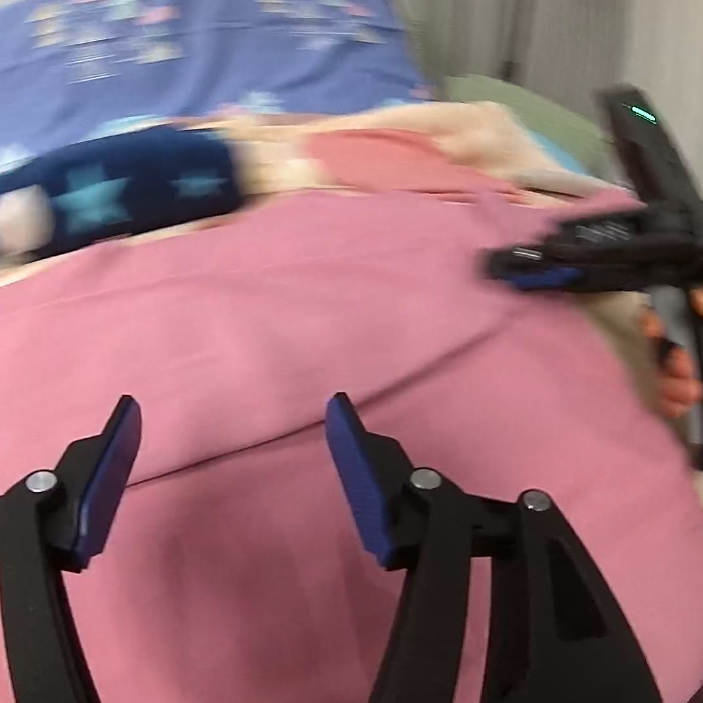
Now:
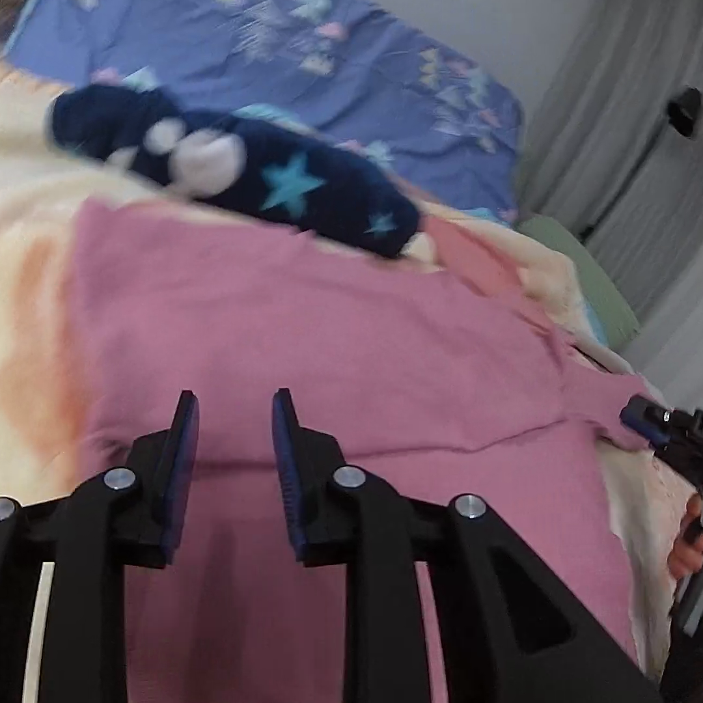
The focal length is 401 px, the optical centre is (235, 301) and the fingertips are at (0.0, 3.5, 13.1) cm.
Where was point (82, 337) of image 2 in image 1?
out of view
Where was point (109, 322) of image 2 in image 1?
out of view
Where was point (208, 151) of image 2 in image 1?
out of view
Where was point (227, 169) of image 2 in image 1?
[30, 219]
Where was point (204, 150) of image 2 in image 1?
out of view
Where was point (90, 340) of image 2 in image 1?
out of view
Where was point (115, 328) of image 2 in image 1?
out of view
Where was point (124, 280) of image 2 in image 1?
out of view
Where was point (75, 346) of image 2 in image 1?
out of view
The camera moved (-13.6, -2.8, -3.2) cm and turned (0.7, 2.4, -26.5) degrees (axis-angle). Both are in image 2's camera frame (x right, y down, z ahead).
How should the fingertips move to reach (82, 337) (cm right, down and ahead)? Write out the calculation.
Same point in image 1: out of view, so can't triangulate
Depth by eye ≈ 17.1 cm
Right of the camera ≈ -6.9 cm
Down from the camera ≈ 1.6 cm
From the fingertips = (right, down, depth) - fingertips = (-6.9, 1.6, 17.1) - (0.0, 3.5, 13.1) = (-6.9, -1.9, 4.0) cm
Between the fingers? no
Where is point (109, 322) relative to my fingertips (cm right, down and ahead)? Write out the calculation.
Same point in image 1: out of view, so can't triangulate
Depth by eye ≈ 18.3 cm
Right of the camera ≈ -6.0 cm
Down from the camera ≈ 1.0 cm
From the fingertips = (right, down, depth) - fingertips = (-6.0, 1.0, 18.3) - (0.0, 3.5, 13.1) = (-6.0, -2.5, 5.2) cm
Between the fingers? no
